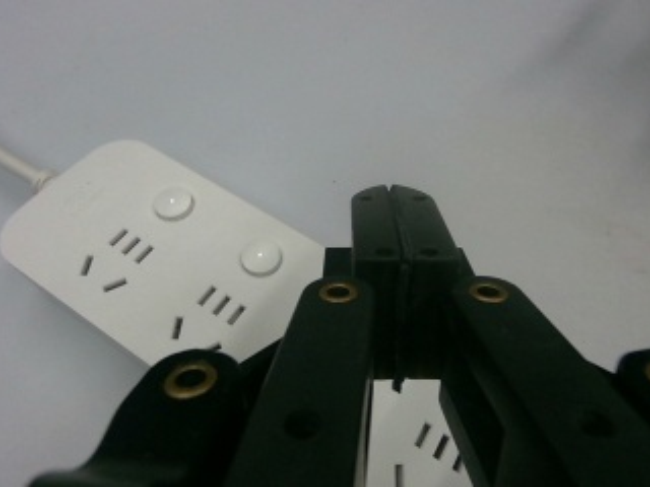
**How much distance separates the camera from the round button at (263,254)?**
approximately 6.3 in

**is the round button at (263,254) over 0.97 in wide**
no

